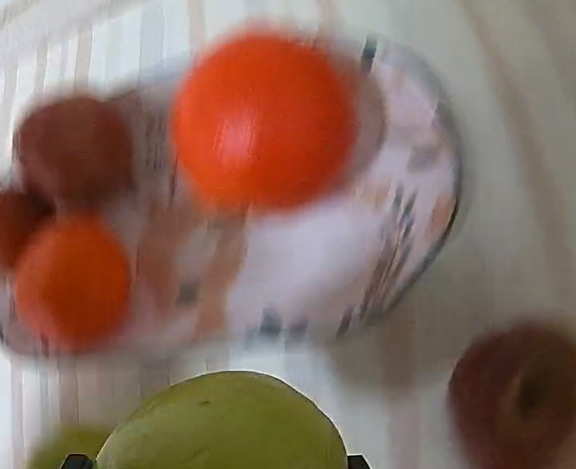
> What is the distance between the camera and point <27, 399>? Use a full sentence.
Point <27, 399> lies at roughly 25.5 cm from the camera.
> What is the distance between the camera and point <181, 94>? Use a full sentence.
Point <181, 94> lies at roughly 19.0 cm from the camera.
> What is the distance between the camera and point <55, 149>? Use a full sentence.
Point <55, 149> lies at roughly 22.4 cm from the camera.
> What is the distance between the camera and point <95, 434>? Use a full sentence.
Point <95, 434> lies at roughly 20.0 cm from the camera.
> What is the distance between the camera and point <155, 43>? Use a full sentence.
Point <155, 43> lies at roughly 31.7 cm from the camera.
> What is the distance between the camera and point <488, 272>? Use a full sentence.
Point <488, 272> lies at roughly 20.8 cm from the camera.
